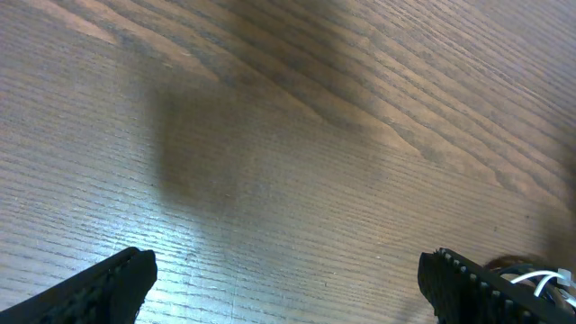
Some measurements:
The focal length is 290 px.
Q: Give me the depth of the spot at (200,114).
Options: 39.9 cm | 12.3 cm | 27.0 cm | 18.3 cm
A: 18.3 cm
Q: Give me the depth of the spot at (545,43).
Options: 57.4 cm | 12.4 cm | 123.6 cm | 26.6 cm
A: 26.6 cm
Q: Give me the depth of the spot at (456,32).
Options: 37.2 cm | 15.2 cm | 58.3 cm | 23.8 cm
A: 23.8 cm
